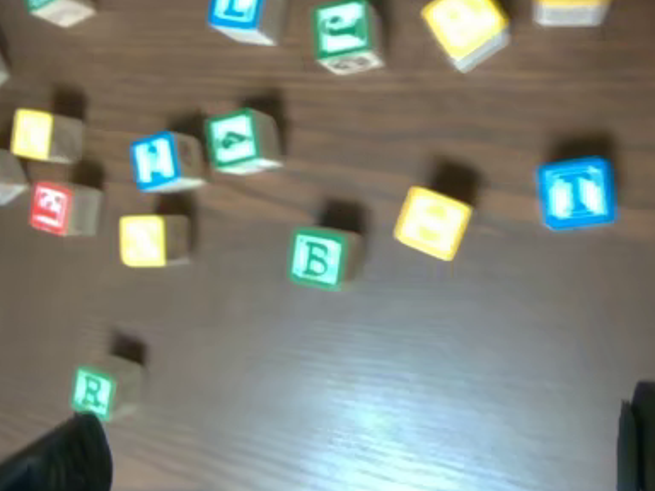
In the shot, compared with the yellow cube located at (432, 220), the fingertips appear lower.
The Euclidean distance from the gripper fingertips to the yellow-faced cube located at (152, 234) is 27.0 cm.
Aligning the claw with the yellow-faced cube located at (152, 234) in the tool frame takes 12.1 cm left and 6.4 cm down.
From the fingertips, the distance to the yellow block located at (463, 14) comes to 23.8 cm.
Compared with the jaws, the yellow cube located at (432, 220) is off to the right.
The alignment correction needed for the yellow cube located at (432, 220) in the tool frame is 4.1 cm right and 3.7 cm down.
